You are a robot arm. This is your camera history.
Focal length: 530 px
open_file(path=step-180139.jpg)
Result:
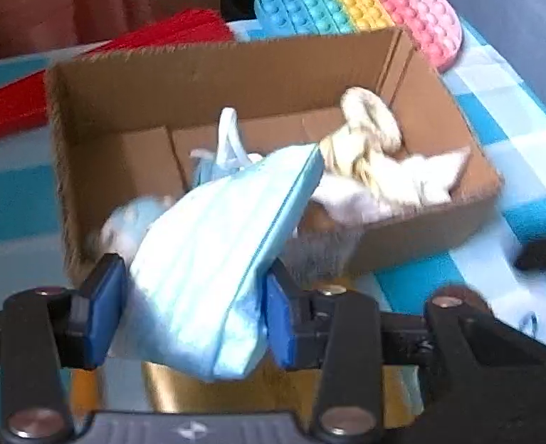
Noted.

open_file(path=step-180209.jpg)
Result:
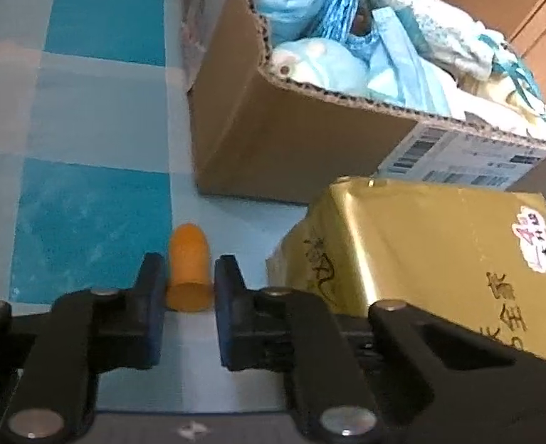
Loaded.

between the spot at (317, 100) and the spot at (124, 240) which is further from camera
spot at (124, 240)

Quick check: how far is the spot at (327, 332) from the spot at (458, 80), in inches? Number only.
8.3

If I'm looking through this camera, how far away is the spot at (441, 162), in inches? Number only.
7.6

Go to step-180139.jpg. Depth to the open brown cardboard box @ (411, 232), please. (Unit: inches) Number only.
10.6

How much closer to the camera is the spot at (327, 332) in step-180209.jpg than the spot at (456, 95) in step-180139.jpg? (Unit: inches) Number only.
12.8

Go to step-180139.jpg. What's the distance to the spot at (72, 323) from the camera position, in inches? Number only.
4.0

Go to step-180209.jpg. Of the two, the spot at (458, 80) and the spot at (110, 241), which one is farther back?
spot at (458, 80)

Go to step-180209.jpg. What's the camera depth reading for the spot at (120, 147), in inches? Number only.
7.8

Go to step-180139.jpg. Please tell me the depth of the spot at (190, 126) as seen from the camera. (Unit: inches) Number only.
13.4

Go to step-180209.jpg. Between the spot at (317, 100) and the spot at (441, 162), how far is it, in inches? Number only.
2.6

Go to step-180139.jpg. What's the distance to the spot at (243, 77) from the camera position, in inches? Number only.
12.7

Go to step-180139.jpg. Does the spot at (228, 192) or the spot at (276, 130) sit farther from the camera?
spot at (276, 130)

